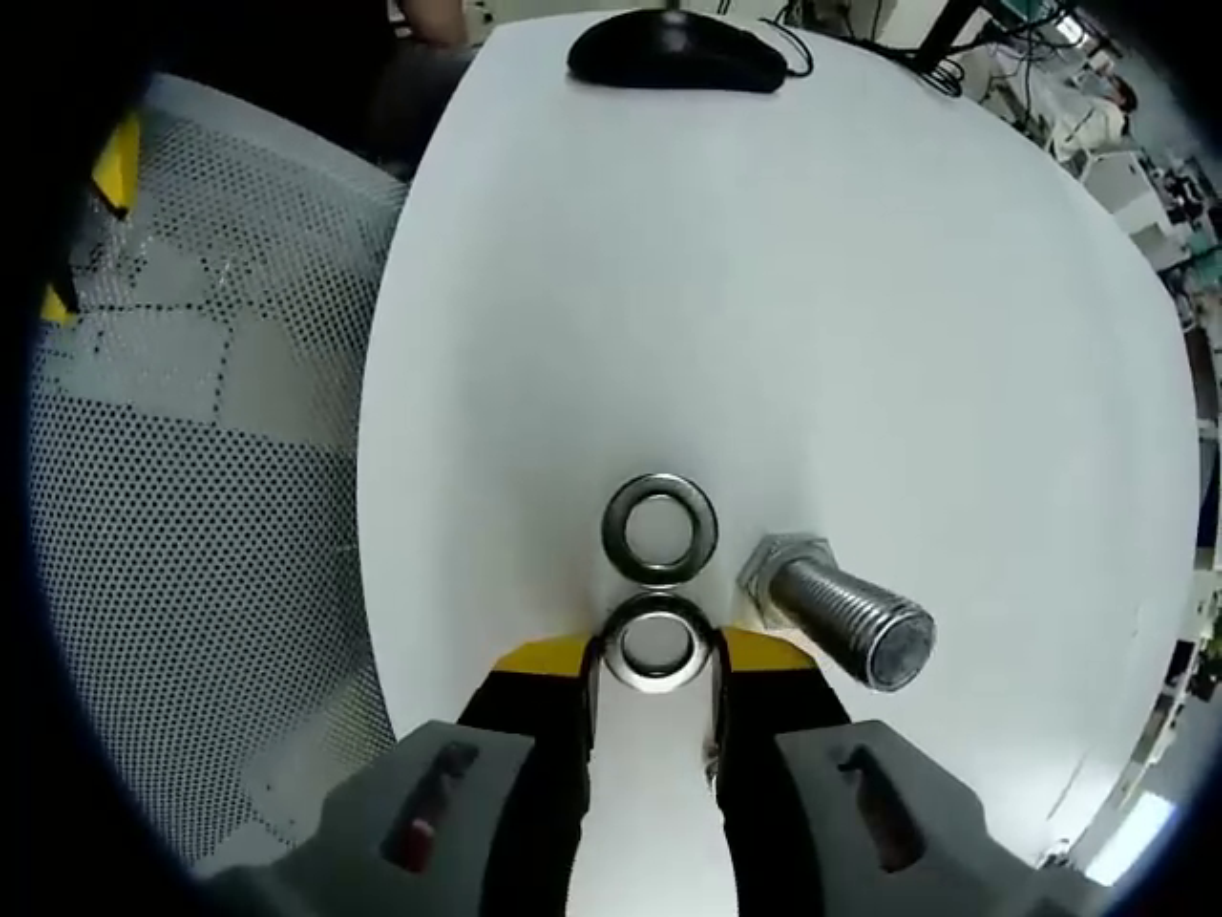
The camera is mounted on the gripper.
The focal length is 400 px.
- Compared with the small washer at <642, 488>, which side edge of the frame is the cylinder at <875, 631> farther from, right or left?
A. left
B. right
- A
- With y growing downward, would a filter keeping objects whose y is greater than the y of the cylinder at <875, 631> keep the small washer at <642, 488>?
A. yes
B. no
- B
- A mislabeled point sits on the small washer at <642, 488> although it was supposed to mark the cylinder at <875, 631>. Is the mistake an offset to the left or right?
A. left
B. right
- A
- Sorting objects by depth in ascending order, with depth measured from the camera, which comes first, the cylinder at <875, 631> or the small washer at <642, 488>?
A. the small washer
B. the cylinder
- B
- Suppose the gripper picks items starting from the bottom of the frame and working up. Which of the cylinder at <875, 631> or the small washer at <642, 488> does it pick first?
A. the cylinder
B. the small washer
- A
